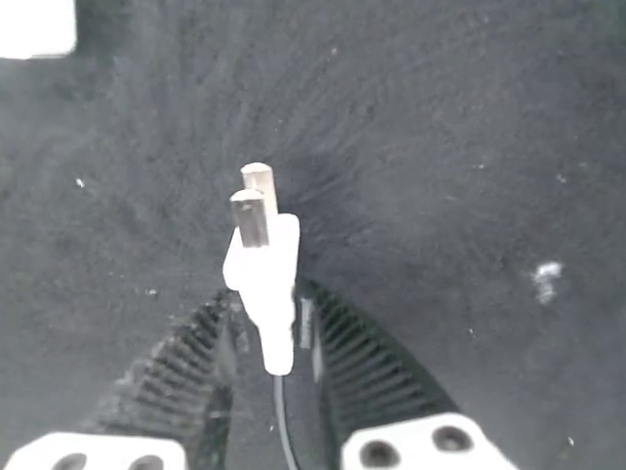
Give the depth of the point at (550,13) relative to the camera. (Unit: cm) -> 10.6 centimeters
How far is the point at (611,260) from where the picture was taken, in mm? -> 130 millimeters
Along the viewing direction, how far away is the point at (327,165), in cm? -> 11.7 centimeters
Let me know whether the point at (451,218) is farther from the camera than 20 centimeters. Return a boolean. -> false
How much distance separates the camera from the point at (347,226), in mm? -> 123 millimeters
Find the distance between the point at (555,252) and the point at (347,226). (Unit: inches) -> 2.3 inches
